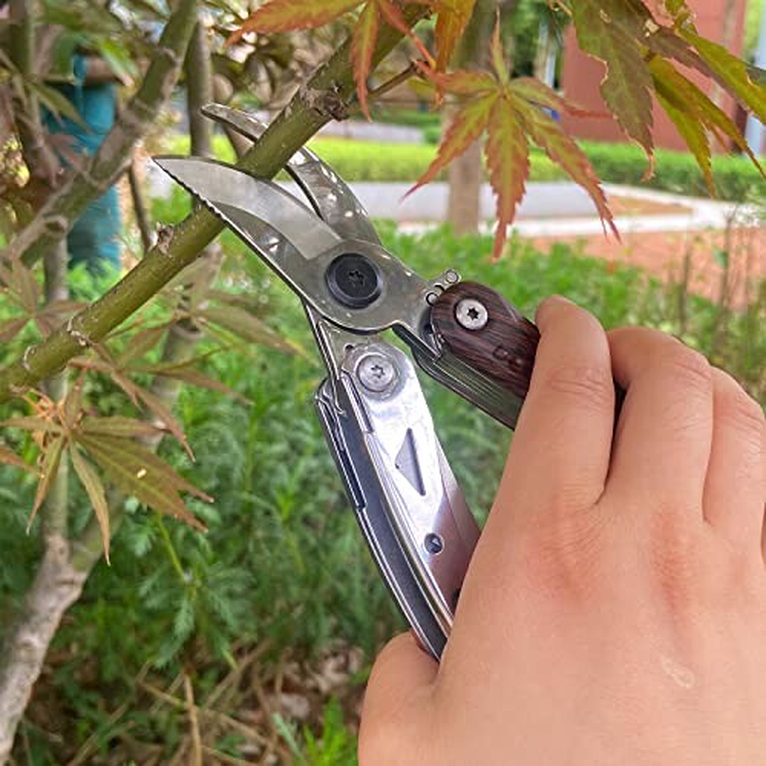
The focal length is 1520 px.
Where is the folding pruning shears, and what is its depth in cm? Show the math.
Location: (376, 366)
Endpoints: (242, 114), (445, 642)
Apparent size = √((445 - 242)² + (642 - 114)²) = 566 px
Physical size ≈ 16.2 cm
Distance = focal length × physical size / apparent size = 1520 × 16.2 / 566 = 43.5 cm
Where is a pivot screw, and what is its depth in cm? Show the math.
Location: (354, 281)
Endpoints: (330, 264), (377, 297)
Apparent size = √((377 - 330)² + (297 - 264)²) = 57 px
Physical size ≈ 1.7 cm
Distance = focal length × physical size / apparent size = 1520 × 1.7 / 57 = 45.3 cm
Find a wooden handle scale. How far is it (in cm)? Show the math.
Location: (489, 337)
Endpoints: (441, 293), (618, 411)
Apparent size = √((618 - 441)² + (411 - 293)²) = 213 px
Physical size ≈ 6.0 cm
Distance = focal length × physical size / apparent size = 1520 × 6.0 / 213 = 42.8 cm
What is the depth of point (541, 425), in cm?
39.3
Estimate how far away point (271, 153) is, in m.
0.41
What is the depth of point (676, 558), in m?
0.38
